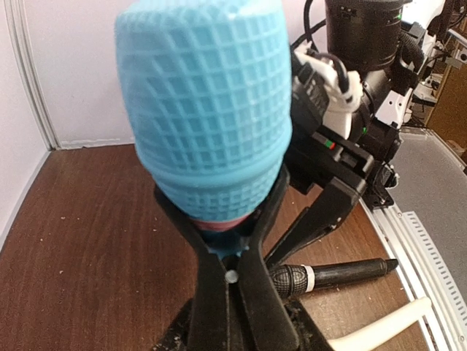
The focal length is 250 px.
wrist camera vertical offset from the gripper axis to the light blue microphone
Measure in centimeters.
8.8 up
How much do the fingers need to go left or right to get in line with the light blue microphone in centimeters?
0.9 left
